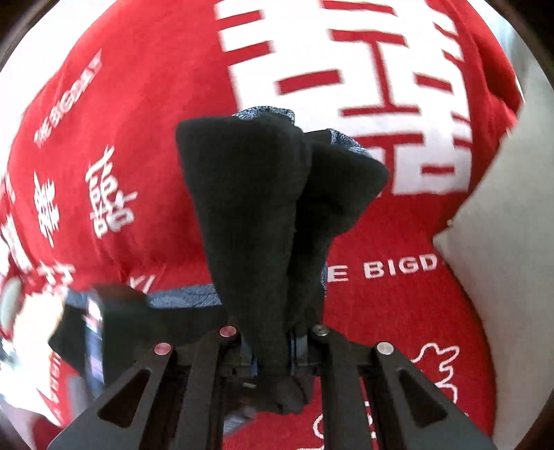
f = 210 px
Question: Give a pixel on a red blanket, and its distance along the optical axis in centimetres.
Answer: (x=144, y=113), 21.3 cm

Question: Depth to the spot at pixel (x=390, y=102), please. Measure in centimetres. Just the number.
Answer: 18.0

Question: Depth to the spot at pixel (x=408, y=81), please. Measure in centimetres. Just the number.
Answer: 16.1

